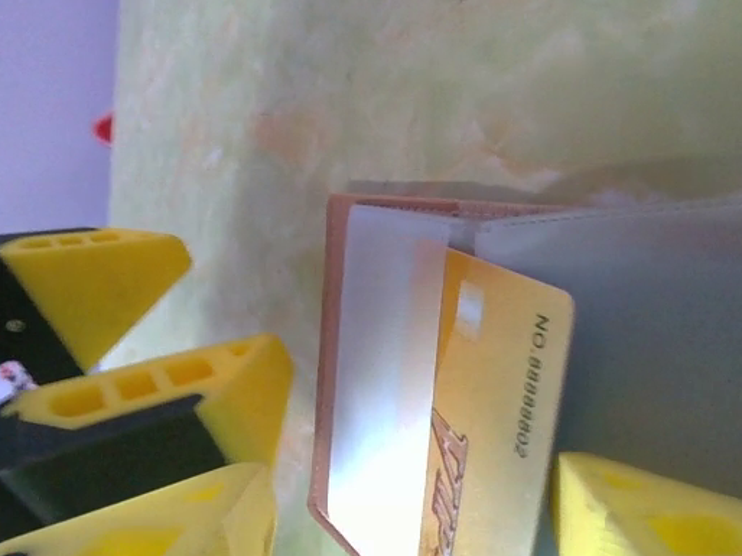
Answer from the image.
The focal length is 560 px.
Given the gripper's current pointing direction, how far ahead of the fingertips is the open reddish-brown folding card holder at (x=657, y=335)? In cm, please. 1.0 centimetres
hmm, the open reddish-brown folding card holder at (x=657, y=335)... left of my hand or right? right
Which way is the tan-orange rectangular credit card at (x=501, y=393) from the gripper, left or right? right
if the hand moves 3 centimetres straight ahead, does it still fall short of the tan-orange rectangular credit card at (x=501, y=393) no
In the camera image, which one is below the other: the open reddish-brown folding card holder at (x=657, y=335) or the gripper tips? the gripper tips
